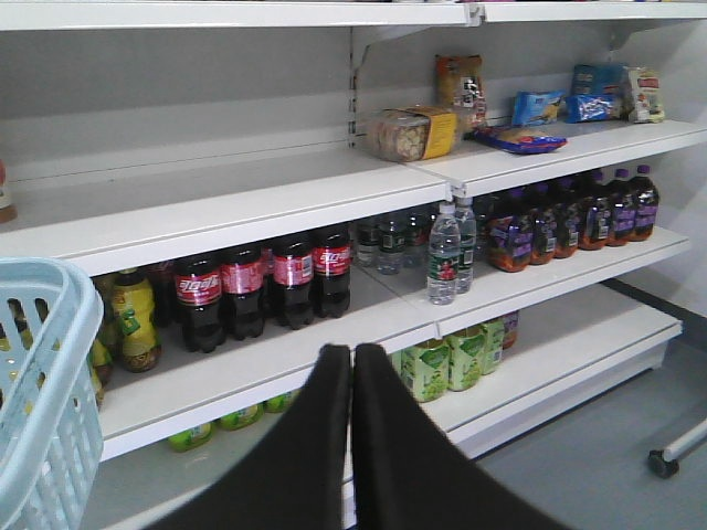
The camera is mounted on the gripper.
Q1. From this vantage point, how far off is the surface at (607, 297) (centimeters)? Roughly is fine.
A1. 174 centimeters

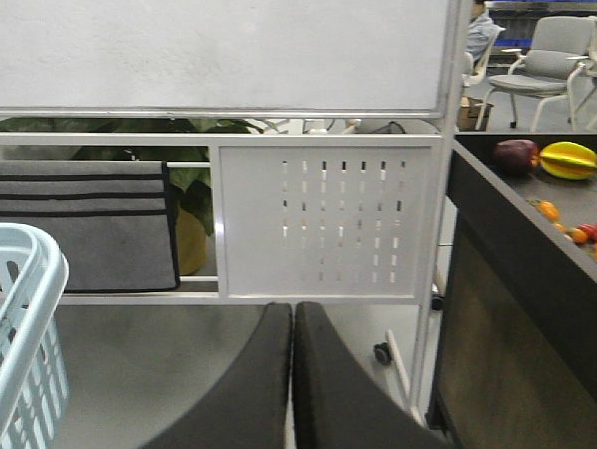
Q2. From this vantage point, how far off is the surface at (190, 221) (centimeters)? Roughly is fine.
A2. 174 centimeters

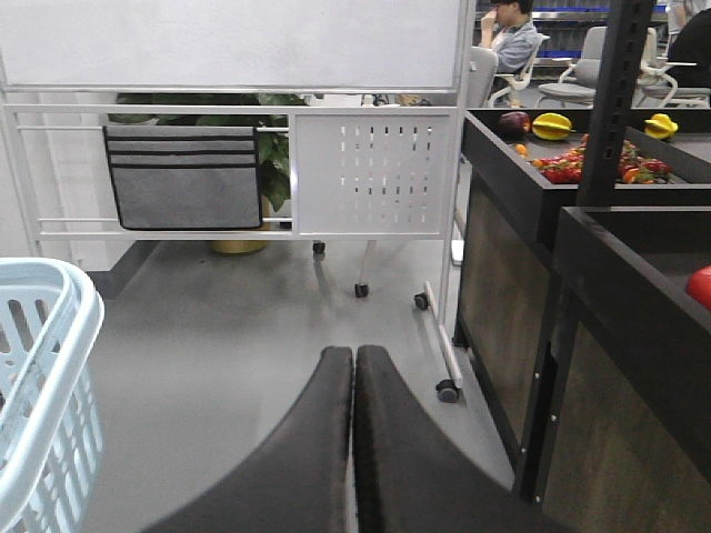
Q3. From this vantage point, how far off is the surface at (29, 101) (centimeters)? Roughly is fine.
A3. 156 centimeters

